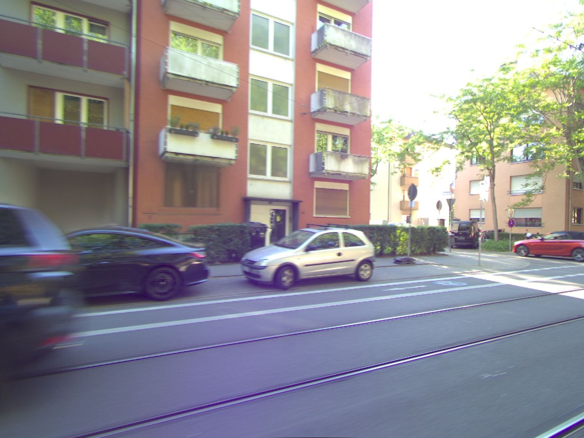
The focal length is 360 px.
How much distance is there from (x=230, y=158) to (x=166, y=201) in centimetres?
294

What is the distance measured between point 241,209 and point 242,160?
80.8 inches

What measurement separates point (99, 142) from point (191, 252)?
714 cm

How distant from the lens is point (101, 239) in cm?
341

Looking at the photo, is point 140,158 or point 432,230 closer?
point 140,158

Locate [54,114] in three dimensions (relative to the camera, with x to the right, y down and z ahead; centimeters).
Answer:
(-821, -351, 1314)

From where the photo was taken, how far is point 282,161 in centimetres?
1742

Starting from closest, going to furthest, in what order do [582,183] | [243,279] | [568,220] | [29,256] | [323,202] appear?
[29,256] → [243,279] → [323,202] → [582,183] → [568,220]

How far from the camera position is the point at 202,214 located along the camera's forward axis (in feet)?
48.8

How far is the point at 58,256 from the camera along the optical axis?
3.10 m

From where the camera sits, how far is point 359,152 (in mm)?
18566

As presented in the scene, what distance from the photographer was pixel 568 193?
2892cm

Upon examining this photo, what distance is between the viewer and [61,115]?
13.4 metres

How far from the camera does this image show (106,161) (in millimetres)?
13683

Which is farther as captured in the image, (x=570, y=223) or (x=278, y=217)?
(x=570, y=223)

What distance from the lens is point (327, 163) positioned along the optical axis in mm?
16163

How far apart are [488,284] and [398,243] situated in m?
7.27

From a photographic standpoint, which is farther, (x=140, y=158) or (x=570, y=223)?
(x=570, y=223)

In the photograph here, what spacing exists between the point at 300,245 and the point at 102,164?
29.2 feet

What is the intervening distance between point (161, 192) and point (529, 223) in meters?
31.0

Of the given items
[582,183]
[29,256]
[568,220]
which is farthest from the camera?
[568,220]

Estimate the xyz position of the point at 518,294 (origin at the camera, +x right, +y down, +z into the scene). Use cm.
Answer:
(498, 159, 757)

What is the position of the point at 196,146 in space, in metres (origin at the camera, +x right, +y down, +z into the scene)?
(-3.51, -2.55, 13.54)
